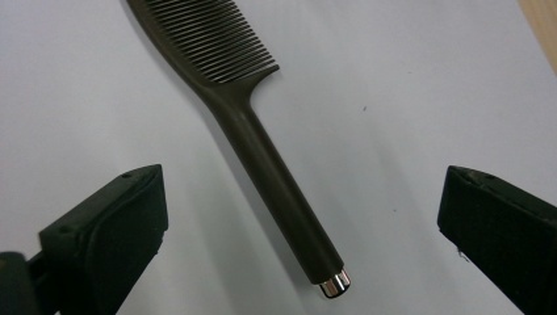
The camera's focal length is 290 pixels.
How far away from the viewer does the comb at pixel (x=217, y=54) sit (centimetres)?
Roughly 15.1 centimetres.
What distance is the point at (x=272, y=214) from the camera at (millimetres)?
The point at (x=272, y=214) sits about 143 millimetres away.
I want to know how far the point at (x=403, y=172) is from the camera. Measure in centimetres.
Maybe 17.2 centimetres.
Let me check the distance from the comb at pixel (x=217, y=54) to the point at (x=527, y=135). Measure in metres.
It's about 0.218 metres.
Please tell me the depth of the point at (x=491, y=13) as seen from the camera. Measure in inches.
Roughly 8.3 inches.
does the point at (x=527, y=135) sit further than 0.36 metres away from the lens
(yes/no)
No
